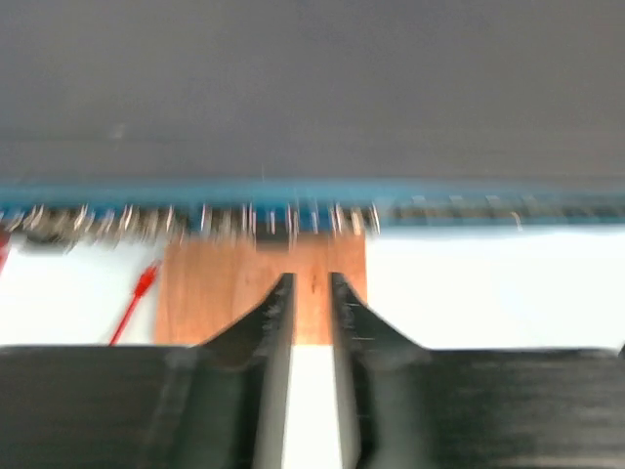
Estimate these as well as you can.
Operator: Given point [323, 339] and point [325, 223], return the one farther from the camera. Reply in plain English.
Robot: Checking point [323, 339] against point [325, 223], the farther from the camera turns out to be point [323, 339].
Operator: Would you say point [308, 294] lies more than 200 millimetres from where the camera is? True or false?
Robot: true
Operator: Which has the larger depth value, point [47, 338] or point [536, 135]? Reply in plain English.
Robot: Comparing how far point [47, 338] and point [536, 135] are from the camera, the farther is point [47, 338].
